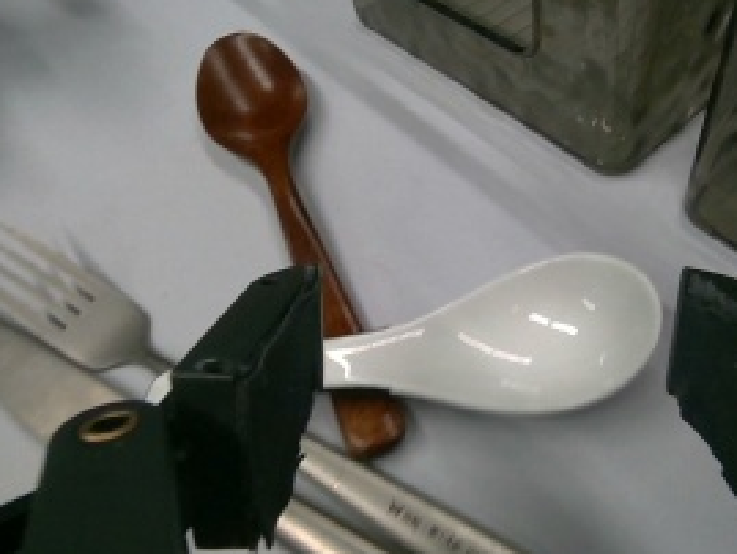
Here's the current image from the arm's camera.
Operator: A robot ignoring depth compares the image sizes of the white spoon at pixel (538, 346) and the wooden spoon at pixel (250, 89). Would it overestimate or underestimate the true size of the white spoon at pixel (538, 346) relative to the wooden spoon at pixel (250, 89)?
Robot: overestimate
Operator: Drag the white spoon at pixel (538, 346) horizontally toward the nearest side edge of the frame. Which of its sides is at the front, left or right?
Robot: right
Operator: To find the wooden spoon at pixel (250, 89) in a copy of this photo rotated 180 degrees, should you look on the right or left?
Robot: right
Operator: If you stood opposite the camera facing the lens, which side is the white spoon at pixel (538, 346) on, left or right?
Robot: left
